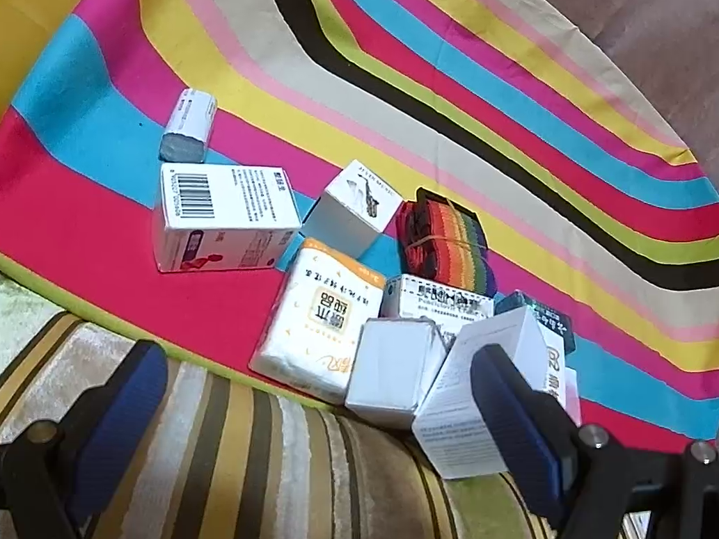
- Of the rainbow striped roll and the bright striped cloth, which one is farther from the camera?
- the bright striped cloth
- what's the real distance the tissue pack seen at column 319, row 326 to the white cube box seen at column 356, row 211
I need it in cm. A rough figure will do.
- 7 centimetres
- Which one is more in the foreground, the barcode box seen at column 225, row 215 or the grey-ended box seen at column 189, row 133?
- the barcode box
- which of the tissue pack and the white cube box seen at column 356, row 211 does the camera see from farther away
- the white cube box
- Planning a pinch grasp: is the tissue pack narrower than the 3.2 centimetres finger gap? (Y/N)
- N
